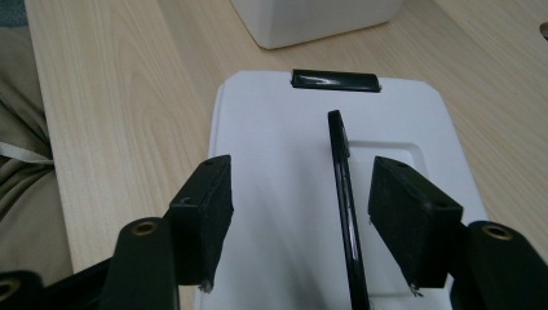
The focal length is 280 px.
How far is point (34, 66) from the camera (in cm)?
31.6
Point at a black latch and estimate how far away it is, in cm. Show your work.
Location: (334, 80)
Edges: (291, 78), (377, 83)
Span in pixels = sqrt((377 - 291)**2 + (83 - 78)**2) = 86 px
Real span ~ 6.8 cm
Depth = focal length * real span / span in pixels = 280 * 6.8 / 86 = 22.1 cm
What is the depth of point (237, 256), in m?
0.156
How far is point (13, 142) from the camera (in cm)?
29.7
